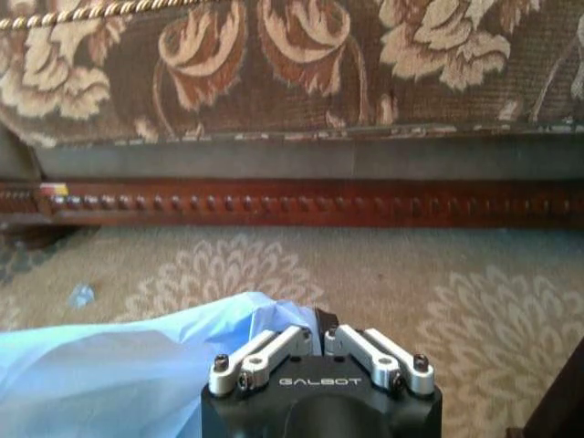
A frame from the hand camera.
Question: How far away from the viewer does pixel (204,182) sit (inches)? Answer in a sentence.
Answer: From the lens, pixel (204,182) is about 24.7 in away.

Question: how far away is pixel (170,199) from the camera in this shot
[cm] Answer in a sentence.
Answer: The distance from the camera to pixel (170,199) is 63.7 cm.

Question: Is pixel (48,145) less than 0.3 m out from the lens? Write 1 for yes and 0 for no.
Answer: 0

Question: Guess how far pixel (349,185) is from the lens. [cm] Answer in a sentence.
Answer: Pixel (349,185) appears at a camera distance of 62.0 cm.

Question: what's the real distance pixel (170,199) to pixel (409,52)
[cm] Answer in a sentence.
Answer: The 3D distance between pixel (170,199) and pixel (409,52) comes to 50.3 cm.

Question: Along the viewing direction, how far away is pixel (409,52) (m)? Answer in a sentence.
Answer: Along the camera's viewing axis, pixel (409,52) is 0.428 m out.

